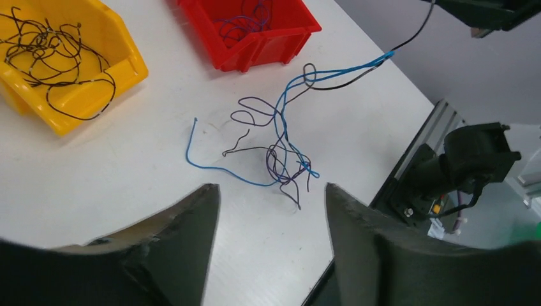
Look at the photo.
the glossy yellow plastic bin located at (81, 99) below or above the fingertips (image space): above
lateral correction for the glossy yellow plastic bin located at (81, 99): left
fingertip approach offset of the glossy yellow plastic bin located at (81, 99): 13.2 centimeters
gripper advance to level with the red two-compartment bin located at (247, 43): 26.4 centimeters
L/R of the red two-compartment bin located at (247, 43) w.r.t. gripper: left
